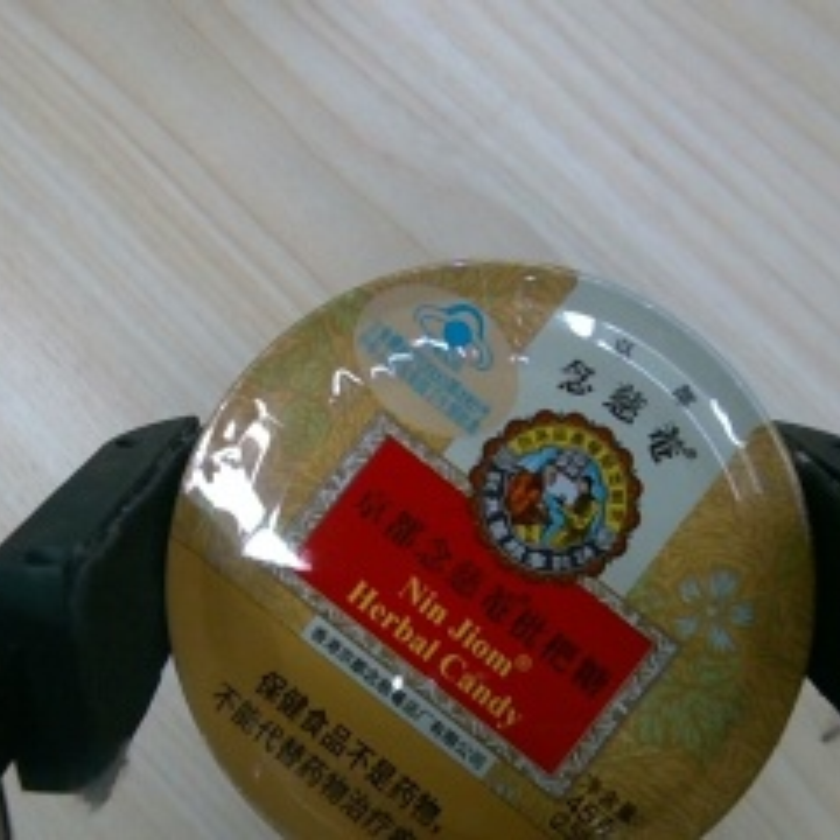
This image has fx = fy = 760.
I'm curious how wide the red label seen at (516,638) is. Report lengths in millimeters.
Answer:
13 millimeters.
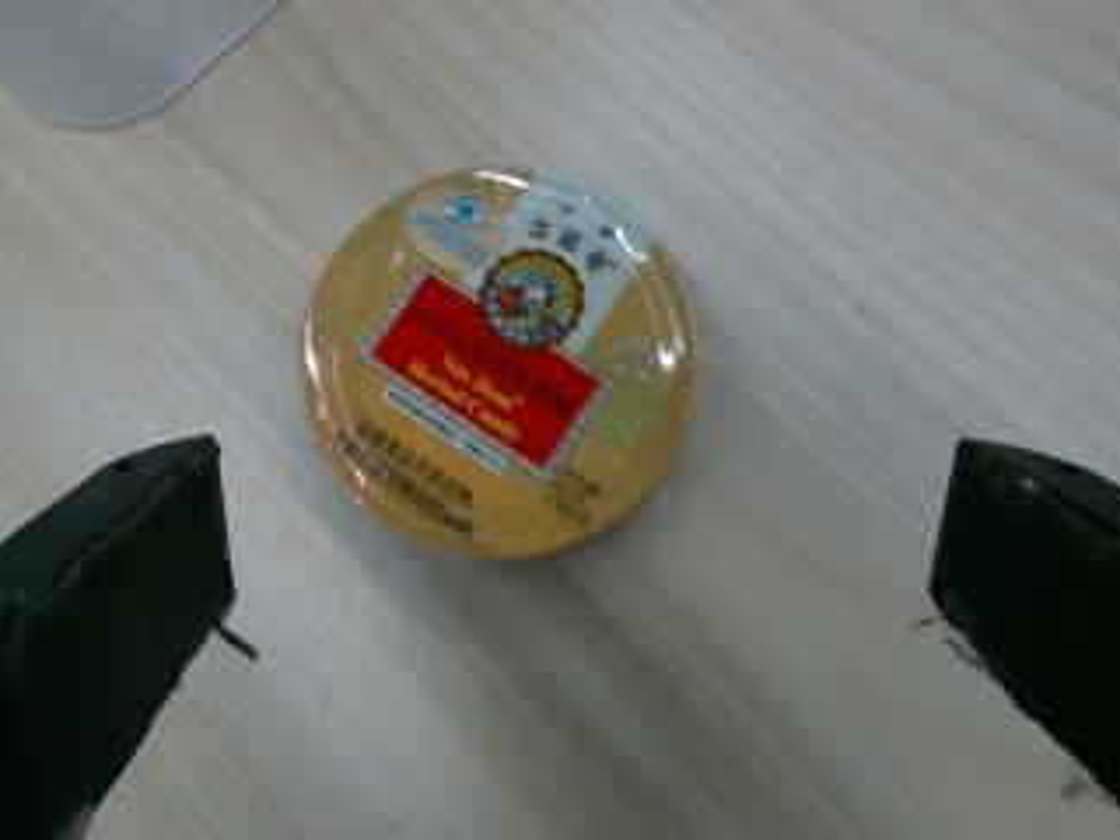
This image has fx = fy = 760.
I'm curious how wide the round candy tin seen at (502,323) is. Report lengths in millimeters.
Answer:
72 millimeters.
